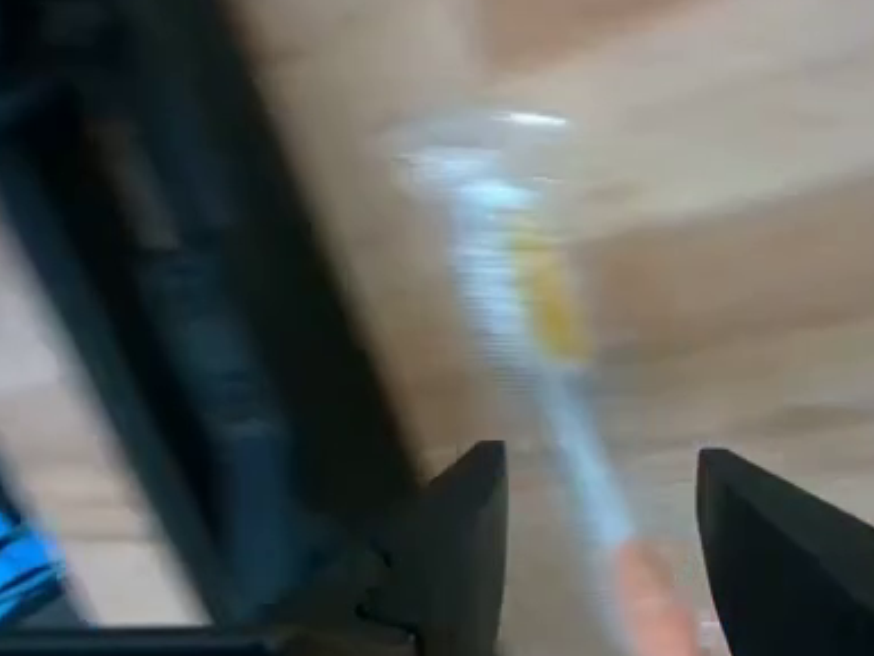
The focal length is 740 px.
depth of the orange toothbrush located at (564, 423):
13 cm.
